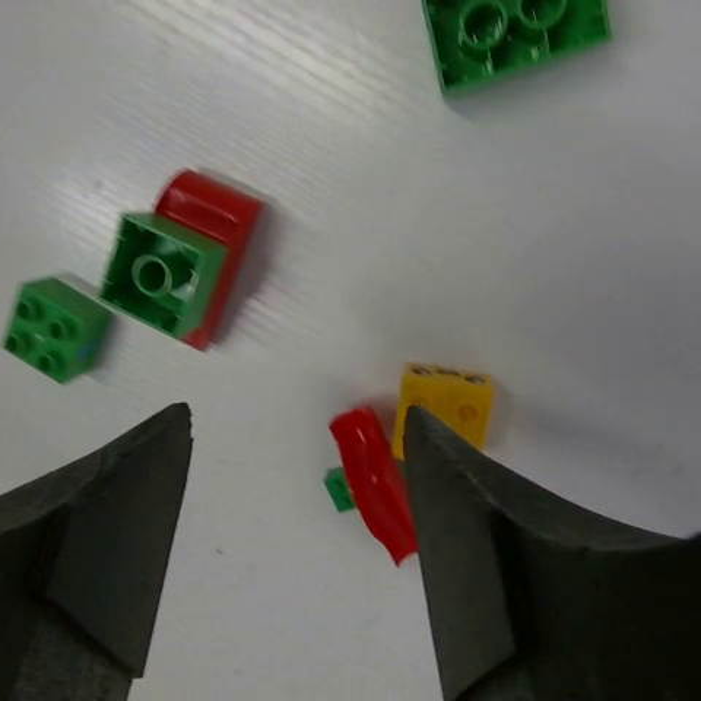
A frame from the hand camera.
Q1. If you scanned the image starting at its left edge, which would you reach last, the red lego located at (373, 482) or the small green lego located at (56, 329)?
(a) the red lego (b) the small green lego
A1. a

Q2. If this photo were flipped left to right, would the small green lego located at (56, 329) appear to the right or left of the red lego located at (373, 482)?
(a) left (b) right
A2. b

